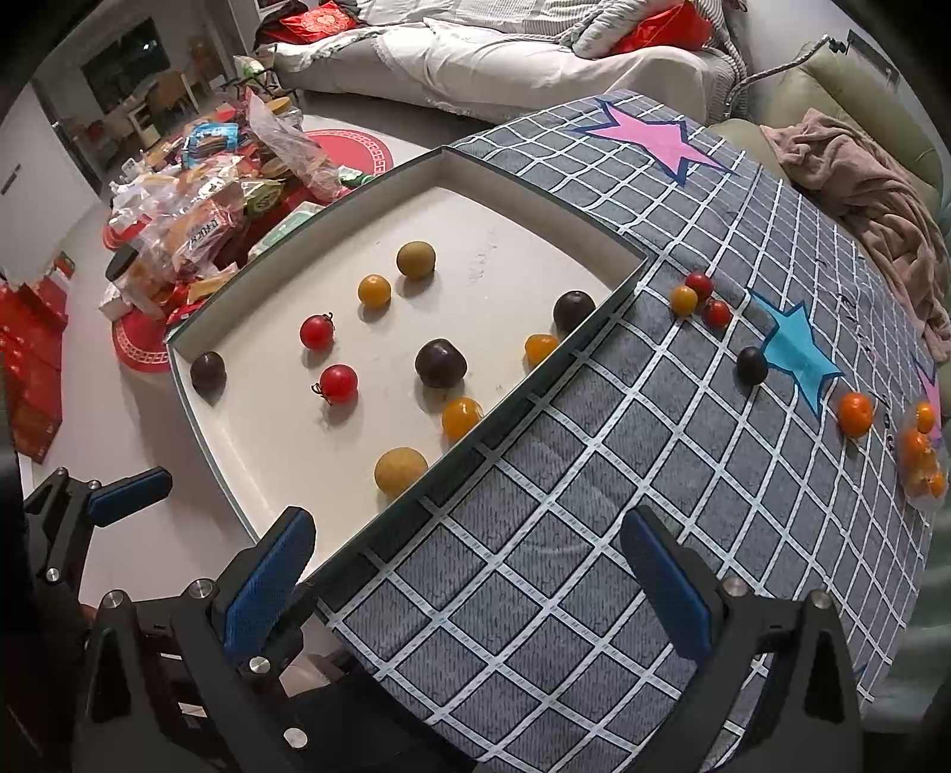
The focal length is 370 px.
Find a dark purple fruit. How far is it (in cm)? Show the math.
Pixel: (440, 366)
Edges: (421, 347), (457, 383)
Apparent size = √((457 - 421)² + (383 - 347)²) = 51 px
Actual size ≈ 2.8 cm
Distance from the camera = focal length × actual size / apparent size = 370 × 2.8 / 51 = 20.3 cm
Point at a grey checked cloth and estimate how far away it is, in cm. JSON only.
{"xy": [500, 610], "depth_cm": 17.1}
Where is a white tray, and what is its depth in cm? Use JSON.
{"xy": [510, 248], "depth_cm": 25.4}
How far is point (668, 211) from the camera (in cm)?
27.7
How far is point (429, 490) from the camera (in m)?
0.20
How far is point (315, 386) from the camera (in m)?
0.22
